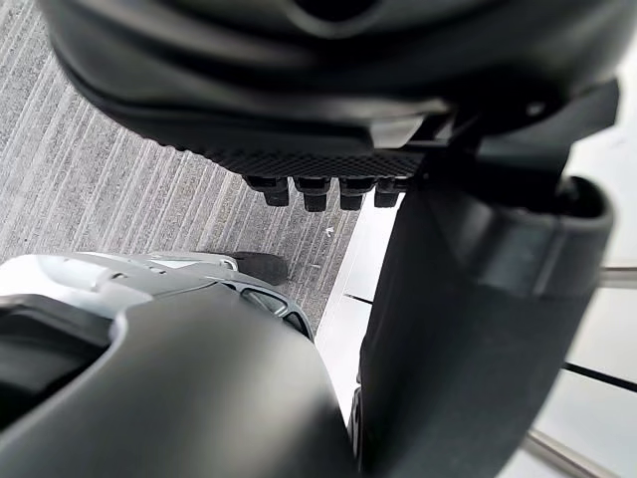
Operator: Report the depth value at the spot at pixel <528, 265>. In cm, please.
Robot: 4 centimetres
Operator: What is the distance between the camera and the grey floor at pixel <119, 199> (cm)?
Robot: 51 centimetres
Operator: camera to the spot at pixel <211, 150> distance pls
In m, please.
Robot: 0.07 metres
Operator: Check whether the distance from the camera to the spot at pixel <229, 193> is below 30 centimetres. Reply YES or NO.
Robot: NO
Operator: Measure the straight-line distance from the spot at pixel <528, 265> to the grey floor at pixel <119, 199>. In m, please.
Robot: 0.62 metres
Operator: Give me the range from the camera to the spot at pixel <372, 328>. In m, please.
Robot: 0.08 metres
